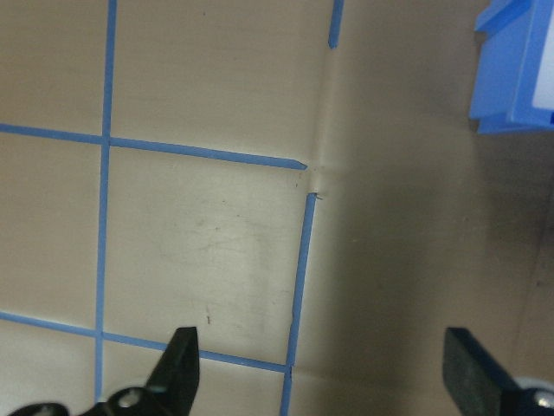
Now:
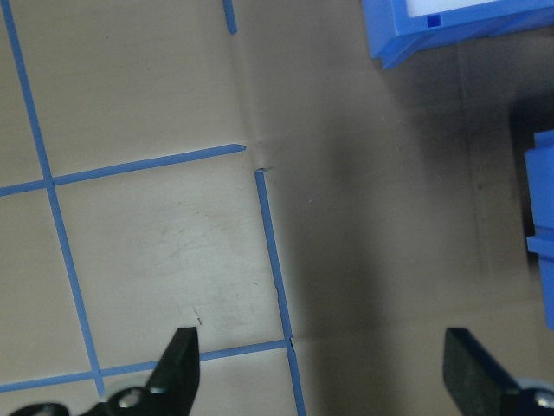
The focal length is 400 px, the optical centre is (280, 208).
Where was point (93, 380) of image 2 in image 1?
[93, 338]
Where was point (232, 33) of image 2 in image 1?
[331, 47]
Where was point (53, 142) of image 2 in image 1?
[120, 103]
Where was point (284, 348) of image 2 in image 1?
[282, 374]
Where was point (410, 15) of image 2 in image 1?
[534, 104]
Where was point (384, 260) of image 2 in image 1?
[411, 324]
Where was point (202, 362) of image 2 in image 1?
[202, 361]
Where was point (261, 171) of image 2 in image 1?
[314, 196]
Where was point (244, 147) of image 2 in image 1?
[305, 167]
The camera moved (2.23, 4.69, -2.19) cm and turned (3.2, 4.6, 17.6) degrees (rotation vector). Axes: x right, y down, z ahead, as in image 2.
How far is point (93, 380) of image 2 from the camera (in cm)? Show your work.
Match in image 1: (93, 338)
Lens distortion: small
Without the rotation = (93, 338) rotated by (-3.2, -4.6, -17.6) degrees = (103, 428)
Parallax in y = 428 - 380 = 48 px
Pixels from centre = 428 - 208 = 220 px
Depth = (focal length * move down - pixels from centre * move ahead) / parallax = (400 * 4.69 - 220 * (-2.19)) / 48 = (1876 - (-481.8)) / 48 = 2357.8 / 48 = 49.1 cm
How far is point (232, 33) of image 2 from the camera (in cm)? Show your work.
Match in image 1: (331, 47)
Lens distortion: small
Without the rotation = (331, 47) rotated by (-3.2, -4.6, -17.6) degrees = (252, 70)
Parallax in y = 70 - 33 = 37 px
Pixels from centre = 70 - 208 = -138 px
Depth = (focal length * move down - pixels from centre * move ahead) / parallax = (400 * 4.69 - (-138) * (-2.19)) / 37 = (1876 - 302.22) / 37 = 1573.78 / 37 = 42.5 cm
